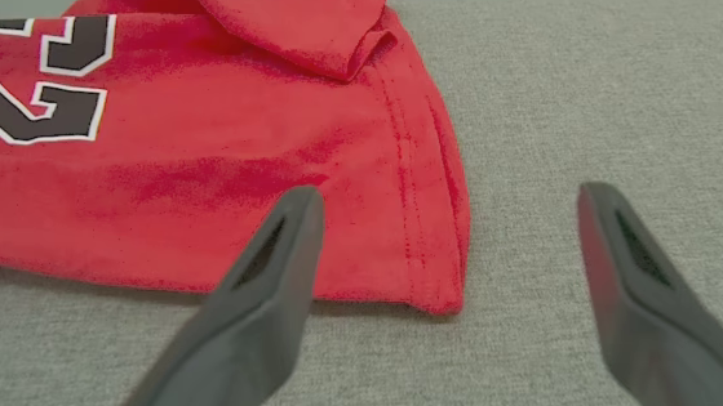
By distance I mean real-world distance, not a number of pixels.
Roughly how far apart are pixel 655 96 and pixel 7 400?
279 mm

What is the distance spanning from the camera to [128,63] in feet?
1.019

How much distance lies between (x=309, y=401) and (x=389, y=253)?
0.173 feet

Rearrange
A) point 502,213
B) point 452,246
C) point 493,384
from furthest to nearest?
point 502,213
point 452,246
point 493,384

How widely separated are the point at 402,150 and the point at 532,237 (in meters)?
0.064

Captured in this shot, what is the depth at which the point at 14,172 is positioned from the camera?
0.241 m

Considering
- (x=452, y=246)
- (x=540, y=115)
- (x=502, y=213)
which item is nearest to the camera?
(x=452, y=246)

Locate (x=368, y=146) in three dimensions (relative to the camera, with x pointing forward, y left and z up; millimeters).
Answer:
(260, -3, 23)

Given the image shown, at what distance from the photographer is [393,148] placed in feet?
0.852

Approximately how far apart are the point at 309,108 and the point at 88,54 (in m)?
0.109

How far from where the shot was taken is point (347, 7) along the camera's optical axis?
33.5cm

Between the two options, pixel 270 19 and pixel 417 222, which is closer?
pixel 417 222

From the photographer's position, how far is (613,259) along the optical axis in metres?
0.087

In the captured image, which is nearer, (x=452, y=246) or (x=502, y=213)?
(x=452, y=246)

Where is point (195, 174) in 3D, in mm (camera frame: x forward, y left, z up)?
(243, 61, 11)

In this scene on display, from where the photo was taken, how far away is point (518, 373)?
0.188 meters

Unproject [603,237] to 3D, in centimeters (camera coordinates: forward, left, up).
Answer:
(9.2, -3.6, -0.5)

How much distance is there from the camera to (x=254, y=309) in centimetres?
8.2

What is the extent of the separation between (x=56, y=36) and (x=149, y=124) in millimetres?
66

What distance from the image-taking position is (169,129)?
28.0cm

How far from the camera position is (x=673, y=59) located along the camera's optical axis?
0.315 meters

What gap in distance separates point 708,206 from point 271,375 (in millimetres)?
205

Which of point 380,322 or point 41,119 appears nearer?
point 380,322
